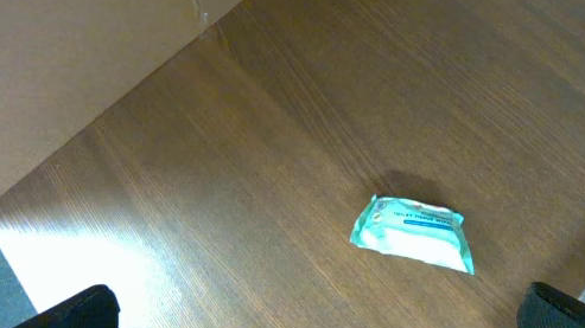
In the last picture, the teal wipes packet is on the right.
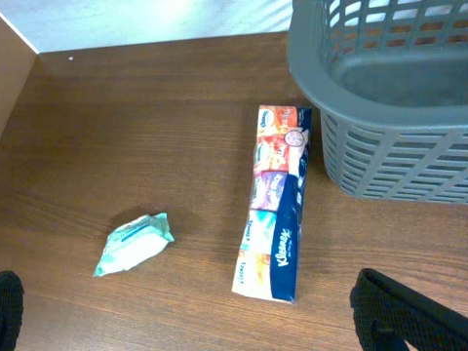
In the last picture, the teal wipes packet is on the left.
